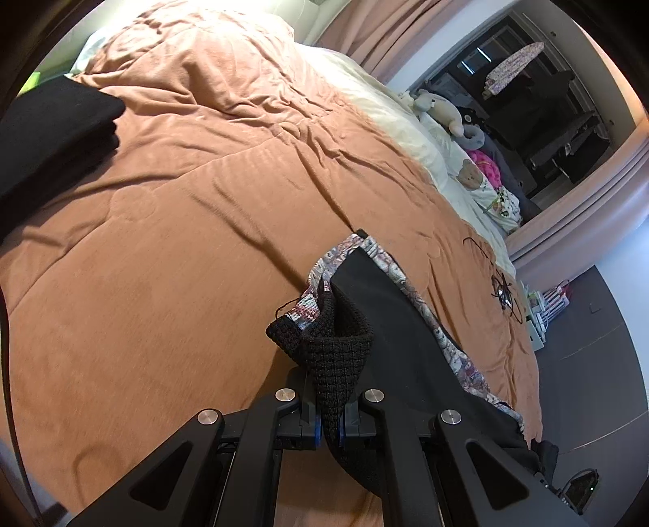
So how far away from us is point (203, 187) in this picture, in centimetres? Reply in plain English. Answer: Point (203, 187) sits 24.7cm from the camera.
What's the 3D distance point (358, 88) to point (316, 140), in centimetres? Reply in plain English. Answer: The segment joining point (358, 88) and point (316, 140) has a length of 54.4cm.
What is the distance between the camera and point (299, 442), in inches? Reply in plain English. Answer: The z-distance from the camera to point (299, 442) is 2.6in.
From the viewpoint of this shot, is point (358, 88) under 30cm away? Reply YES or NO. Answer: NO.
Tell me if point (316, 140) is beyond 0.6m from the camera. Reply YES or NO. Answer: NO.
